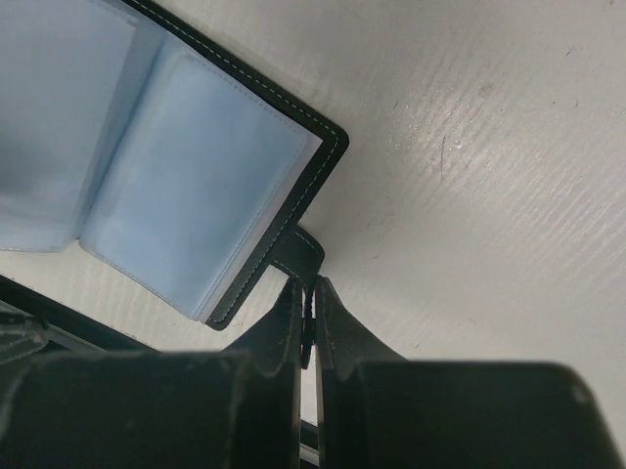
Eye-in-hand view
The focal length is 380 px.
* **3D distance between the surface at [205, 336] and the surface at [430, 193] (mm):** 123
* **real distance the surface at [157, 452] to the surface at [511, 150] (mm):** 143
* **distance camera to the surface at [39, 71] (mm):** 119
* **the surface at [205, 336] distance from viewpoint (mm):** 185
* **the surface at [271, 274] to the surface at [175, 116] dist (mm):** 73
* **the surface at [175, 116] distance from lens (mm):** 133
* **the surface at [157, 452] camera range (mm):** 29
